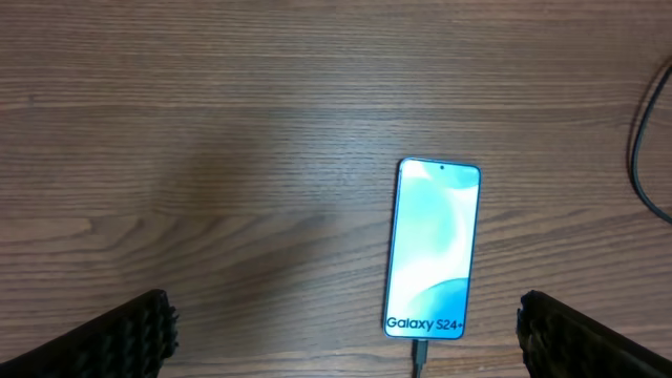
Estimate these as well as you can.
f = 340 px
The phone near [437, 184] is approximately 7.5 cm in width.
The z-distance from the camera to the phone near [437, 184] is 29.7 cm.
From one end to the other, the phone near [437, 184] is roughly 15.6 cm.
